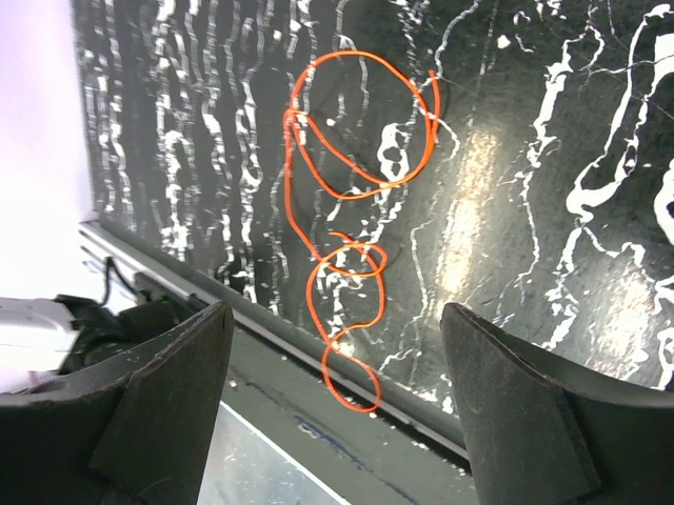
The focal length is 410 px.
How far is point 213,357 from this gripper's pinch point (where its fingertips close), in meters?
0.05

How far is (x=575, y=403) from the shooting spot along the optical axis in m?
0.07

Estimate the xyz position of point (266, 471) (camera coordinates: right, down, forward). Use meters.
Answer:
(-0.090, 0.260, 0.496)

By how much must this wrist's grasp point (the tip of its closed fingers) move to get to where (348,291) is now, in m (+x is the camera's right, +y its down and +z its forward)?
(0.008, 0.011, 0.204)

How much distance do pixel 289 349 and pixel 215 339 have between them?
0.31 meters

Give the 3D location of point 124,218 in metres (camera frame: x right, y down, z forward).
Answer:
(-0.313, -0.056, 0.592)

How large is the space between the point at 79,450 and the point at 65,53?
72.2cm

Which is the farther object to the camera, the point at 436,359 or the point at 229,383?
the point at 229,383

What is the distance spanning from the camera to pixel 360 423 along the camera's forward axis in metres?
0.38

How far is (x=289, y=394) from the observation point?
0.43 metres

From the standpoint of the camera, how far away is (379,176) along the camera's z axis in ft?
1.01

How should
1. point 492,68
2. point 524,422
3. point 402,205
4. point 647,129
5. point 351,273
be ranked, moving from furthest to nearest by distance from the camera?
point 351,273 → point 402,205 → point 492,68 → point 647,129 → point 524,422

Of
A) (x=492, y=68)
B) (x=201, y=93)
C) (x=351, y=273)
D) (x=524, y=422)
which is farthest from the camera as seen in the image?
(x=201, y=93)

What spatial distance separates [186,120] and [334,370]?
30.6 centimetres

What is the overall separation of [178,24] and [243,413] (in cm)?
43.7

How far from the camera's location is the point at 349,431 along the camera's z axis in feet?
1.27

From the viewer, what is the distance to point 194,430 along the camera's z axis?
0.11 metres

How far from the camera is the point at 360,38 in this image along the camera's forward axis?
0.29m

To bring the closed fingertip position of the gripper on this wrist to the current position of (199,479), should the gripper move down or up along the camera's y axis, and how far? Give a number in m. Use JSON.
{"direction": "down", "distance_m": 0.042}

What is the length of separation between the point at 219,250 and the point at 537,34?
14.12 inches

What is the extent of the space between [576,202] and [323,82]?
0.659 feet

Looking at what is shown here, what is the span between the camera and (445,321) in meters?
0.14

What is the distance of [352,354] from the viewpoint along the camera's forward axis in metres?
0.37

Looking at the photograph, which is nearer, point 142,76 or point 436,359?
point 436,359

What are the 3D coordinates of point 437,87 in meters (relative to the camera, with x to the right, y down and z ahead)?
(0.062, -0.109, 0.264)

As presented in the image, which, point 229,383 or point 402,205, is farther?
point 229,383

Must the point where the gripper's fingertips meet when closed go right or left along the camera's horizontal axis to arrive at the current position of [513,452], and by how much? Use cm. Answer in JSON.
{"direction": "right", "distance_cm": 3.9}
